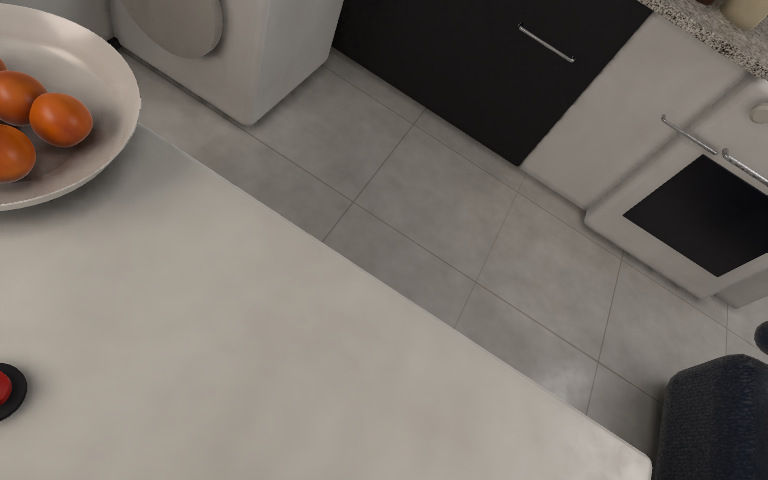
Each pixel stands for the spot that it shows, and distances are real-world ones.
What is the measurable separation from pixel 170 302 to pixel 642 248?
85.92 inches

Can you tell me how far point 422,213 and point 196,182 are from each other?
4.207ft

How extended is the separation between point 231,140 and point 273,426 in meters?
1.468

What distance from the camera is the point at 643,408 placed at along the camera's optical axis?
1939 mm

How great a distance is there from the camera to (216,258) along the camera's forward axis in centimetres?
84.9

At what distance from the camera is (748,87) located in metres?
1.662

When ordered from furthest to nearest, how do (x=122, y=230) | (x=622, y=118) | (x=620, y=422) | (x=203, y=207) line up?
(x=622, y=118) > (x=620, y=422) > (x=203, y=207) > (x=122, y=230)

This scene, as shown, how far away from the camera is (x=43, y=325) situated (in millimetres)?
711

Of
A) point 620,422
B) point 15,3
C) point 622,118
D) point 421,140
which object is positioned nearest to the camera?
point 15,3

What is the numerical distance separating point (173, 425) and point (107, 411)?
9.1cm

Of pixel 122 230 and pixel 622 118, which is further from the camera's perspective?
pixel 622 118

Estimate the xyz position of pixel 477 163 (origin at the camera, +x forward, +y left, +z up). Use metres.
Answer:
(2.359, -0.455, 0.372)

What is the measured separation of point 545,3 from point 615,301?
1.301m

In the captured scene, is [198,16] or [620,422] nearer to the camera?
[198,16]

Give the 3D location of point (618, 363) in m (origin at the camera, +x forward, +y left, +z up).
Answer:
(2.014, -0.975, -0.513)

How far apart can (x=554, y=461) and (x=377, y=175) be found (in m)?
1.462

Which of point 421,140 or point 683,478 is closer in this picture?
point 683,478

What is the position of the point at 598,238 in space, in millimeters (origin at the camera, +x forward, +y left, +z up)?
(2364, -1047, 7)

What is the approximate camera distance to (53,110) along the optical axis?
2.588 ft

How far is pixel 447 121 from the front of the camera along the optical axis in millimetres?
2435

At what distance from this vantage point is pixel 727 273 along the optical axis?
7.155 feet

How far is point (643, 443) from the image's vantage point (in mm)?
1857

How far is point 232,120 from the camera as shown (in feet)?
6.600
